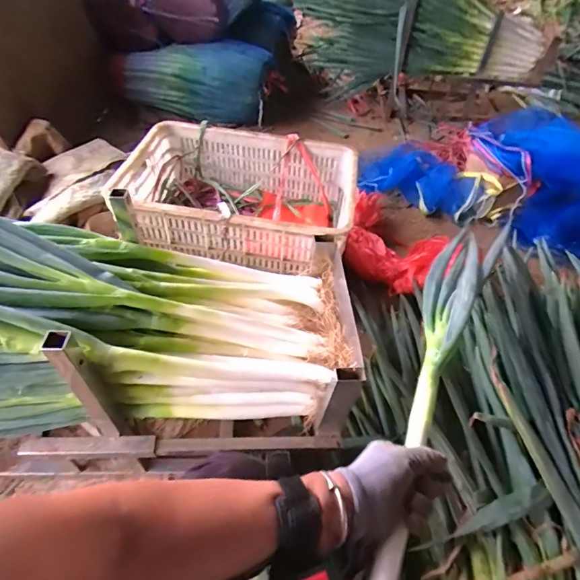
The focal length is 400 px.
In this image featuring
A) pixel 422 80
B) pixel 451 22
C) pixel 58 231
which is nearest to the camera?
pixel 58 231

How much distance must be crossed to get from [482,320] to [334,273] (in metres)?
0.292

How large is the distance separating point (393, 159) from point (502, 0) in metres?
1.365

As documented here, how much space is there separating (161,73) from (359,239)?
3.252 ft

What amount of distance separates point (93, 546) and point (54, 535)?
1.00 inches

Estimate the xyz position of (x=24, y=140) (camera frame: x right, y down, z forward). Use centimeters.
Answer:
(-77.8, -43.9, 118.1)

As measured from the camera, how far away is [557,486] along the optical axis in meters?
0.633

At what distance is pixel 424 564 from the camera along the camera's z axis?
2.289 feet

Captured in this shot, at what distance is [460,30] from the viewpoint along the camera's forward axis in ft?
4.986

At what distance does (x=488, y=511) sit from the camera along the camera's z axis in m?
0.622

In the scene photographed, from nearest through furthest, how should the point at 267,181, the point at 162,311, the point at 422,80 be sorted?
the point at 162,311, the point at 267,181, the point at 422,80

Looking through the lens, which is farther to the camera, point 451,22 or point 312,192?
point 451,22

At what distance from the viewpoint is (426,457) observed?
39.8 cm

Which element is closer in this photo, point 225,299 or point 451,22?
point 225,299

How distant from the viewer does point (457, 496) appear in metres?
0.684

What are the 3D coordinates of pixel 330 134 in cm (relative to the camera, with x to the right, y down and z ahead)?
(16.4, -62.7, 162.2)

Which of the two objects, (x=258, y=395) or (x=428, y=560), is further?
(x=428, y=560)

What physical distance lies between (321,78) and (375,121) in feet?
1.116

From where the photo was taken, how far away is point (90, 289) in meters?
0.553

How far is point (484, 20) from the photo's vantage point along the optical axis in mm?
1492

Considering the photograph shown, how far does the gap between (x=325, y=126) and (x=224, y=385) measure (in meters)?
1.360

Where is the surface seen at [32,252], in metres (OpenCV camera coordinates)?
(-0.358, -0.052, 0.561)

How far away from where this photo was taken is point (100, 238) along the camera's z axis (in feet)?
2.177
